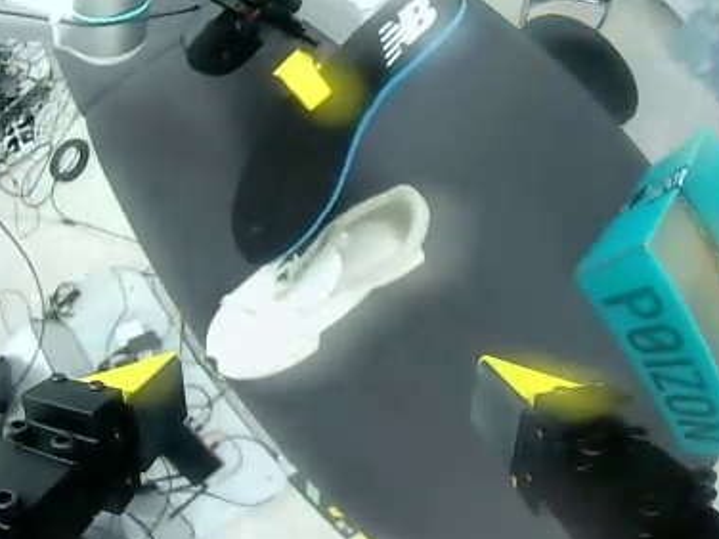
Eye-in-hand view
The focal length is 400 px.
Question: Would you say point [333, 518] is behind point [92, 50], depth-wise, from the camera's view? Return a boolean.
Answer: true

Question: Give me the range from the camera to point [25, 35].
Answer: around 29.1 centimeters

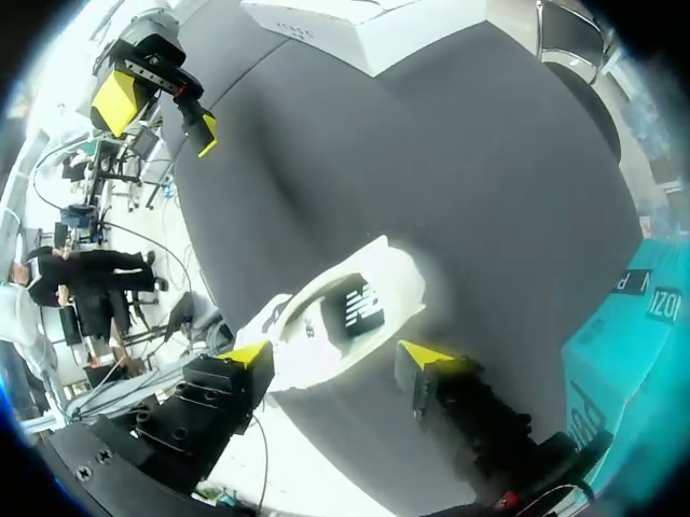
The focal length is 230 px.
Question: Would you say point [265, 427] is behind point [348, 191], depth-wise, from the camera's view? Return a boolean.
Answer: true

Question: Give me the range from the camera to point [384, 437].
Answer: around 26.1 centimeters

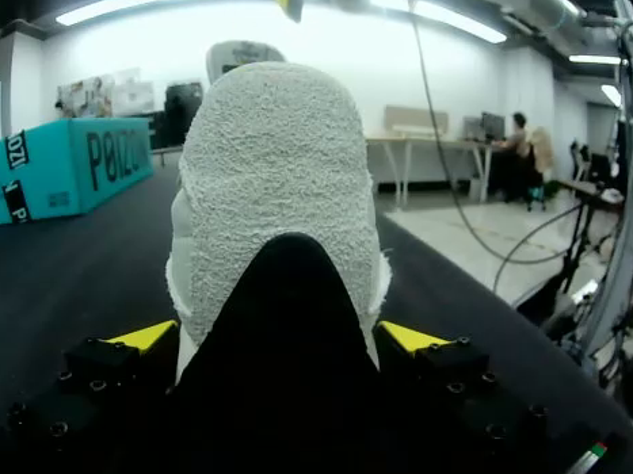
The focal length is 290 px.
Question: Would you say point [243, 8] is behind point [64, 197], depth-wise, from the camera's view? Return a boolean.
Answer: true

Question: Give me the range from the camera to point [453, 282].
Answer: around 19.5 centimeters

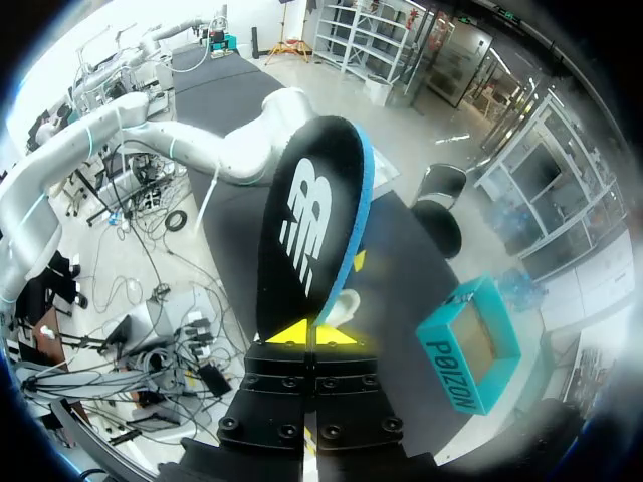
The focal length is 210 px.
Question: Would you say point [223, 87] is behind point [155, 109], depth-wise, from the camera's view? Return a boolean.
Answer: false

Question: Give me the range from the camera to point [275, 66].
Answer: around 301.5 centimeters

